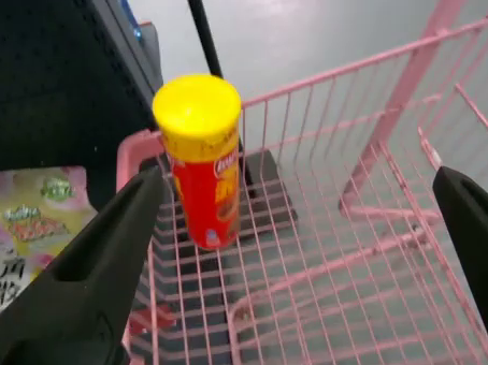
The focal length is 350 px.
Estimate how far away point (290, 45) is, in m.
1.546
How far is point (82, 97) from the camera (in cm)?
52.8
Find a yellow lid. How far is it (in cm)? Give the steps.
Location: (198, 103)
Edge pixels: (197, 74), (197, 160)
Apparent size = 160 - 74 = 86 px
True size ≈ 7.2 cm
Depth = focal length × true size / apparent size = 350 × 7.2 / 86 = 29.3 cm
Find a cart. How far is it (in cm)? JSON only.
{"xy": [333, 325], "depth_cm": 91.8}
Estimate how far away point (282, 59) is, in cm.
150.8
